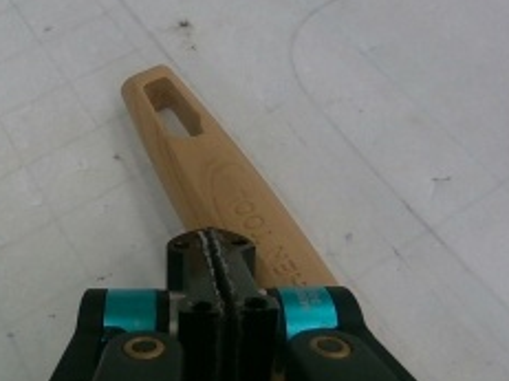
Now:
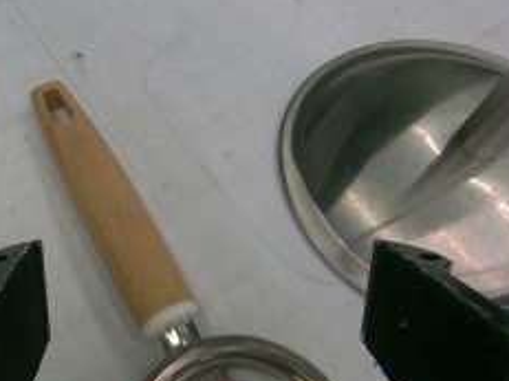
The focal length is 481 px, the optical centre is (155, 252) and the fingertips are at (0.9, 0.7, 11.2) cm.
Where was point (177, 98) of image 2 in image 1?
[346, 88]
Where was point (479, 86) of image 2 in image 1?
out of view
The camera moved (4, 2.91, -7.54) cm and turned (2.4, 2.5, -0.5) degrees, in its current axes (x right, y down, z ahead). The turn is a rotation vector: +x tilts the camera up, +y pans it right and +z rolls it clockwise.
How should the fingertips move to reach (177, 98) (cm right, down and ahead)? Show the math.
Match in image 1: (346, 88)
Lens distortion: small
Without the rotation = (346, 88) rotated by (-2.4, -2.5, 0.5) degrees = (321, 114)
Parallax in x = 321 - 177 = 144 px
Pixels from centre = 321 - 155 = 166 px
Depth = (focal length × move right - pixels from centre × move ahead) / parallax = (481 × 4 - 166 × (-7.54)) / 144 = (1924 - (-1251.64)) / 144 = 3175.64 / 144 = 22.1 cm
Right of the camera = (x - centre x) × depth / focal length = (177 - 155) × 22.1 / 481 = 1.0 cm
Down from the camera = (y - centre y) × depth / focal length = (98 - 252) × 22.1 / 481 = -7.1 cm
Offset = (right, down, depth) - fingertips = (1.0, -7.1, 22.1) - (0.9, 0.7, 11.2) = (0.1, -7.8, 10.9) cm
Between the fingers? no
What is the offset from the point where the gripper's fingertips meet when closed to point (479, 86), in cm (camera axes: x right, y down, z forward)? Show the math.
Match in image 1: out of view, so can't triangulate
Estimated depth ≈ 20.9 cm
Right of the camera = (x - centre x) × depth / focal length = (479 - 155) × 20.9 / 481 = 14.1 cm
Down from the camera = (y - centre y) × depth / focal length = (86 - 252) × 20.9 / 481 = -7.2 cm
Offset = (right, down, depth) - fingertips = (14.1, -7.2, 20.9) - (0.9, 0.7, 11.2) = (13.2, -7.9, 9.7) cm
Between the fingers? no
